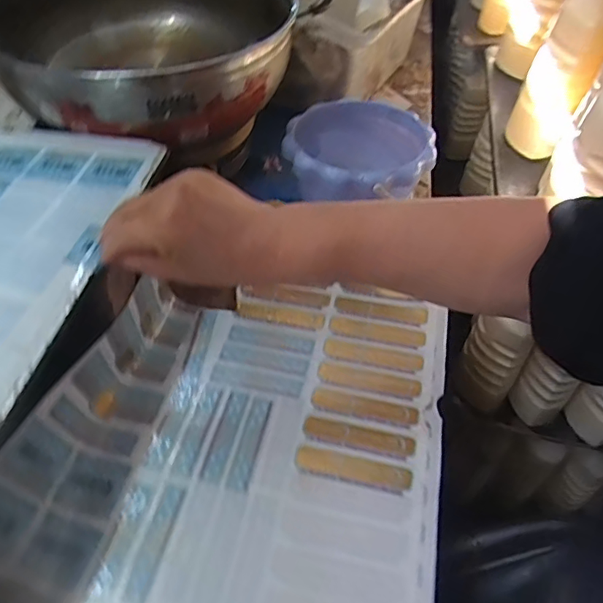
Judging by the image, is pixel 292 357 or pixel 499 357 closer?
pixel 292 357

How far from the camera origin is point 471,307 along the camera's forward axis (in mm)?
404

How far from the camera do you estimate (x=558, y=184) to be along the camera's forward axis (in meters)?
0.498

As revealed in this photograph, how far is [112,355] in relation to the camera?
454 millimetres

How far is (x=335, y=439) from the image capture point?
448 mm

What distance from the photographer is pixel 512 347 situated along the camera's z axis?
2.151 feet

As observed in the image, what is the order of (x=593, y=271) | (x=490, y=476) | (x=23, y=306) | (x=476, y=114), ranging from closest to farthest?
(x=593, y=271), (x=23, y=306), (x=490, y=476), (x=476, y=114)

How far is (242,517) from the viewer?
1.323 ft

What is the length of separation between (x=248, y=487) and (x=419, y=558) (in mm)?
136

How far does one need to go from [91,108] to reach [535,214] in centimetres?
39.1

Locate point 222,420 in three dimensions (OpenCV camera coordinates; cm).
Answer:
(-6.8, 10.2, 45.8)

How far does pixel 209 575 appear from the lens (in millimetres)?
378

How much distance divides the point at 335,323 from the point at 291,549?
8.51 inches

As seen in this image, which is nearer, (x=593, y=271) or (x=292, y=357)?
(x=593, y=271)

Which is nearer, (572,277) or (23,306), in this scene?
(572,277)

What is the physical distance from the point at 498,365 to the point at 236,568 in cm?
44.2

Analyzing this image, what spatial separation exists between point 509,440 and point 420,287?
21.76 inches

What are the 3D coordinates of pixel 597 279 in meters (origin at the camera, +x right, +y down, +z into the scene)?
(0.184, -0.014, 0.332)

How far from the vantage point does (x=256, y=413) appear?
18.28 inches

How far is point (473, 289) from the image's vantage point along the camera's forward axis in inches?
15.37

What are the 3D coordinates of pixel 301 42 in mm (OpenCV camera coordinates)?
(0, -326, 675)

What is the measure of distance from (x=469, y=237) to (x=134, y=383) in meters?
0.312

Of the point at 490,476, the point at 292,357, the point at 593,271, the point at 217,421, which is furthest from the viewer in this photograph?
the point at 490,476
